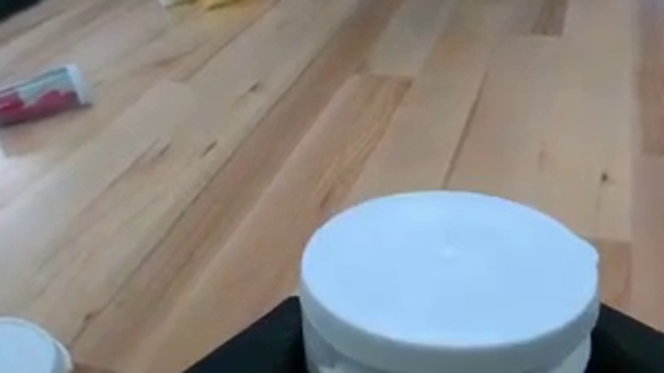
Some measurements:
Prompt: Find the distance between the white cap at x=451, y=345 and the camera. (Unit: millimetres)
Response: 73

